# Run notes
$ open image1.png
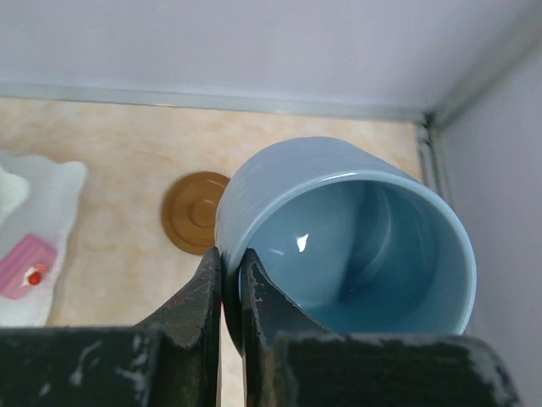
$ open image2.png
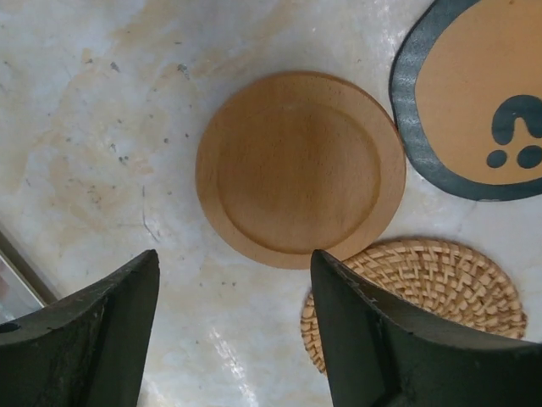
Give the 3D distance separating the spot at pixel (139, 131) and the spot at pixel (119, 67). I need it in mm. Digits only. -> 28
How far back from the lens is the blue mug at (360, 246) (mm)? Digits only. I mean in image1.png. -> 188
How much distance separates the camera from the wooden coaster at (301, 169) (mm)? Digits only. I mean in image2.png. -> 161
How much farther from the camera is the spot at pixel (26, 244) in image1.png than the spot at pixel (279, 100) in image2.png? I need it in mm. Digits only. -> 236
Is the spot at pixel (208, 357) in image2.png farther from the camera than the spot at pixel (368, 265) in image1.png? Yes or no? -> yes
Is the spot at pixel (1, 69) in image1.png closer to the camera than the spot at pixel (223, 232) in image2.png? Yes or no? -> no
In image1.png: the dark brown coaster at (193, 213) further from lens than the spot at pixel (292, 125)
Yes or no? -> no
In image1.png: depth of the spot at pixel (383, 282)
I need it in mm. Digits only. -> 179
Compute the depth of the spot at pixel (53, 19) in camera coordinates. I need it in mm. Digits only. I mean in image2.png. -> 144
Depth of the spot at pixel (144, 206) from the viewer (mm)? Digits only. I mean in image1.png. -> 458
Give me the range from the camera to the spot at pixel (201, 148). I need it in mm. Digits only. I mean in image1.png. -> 498
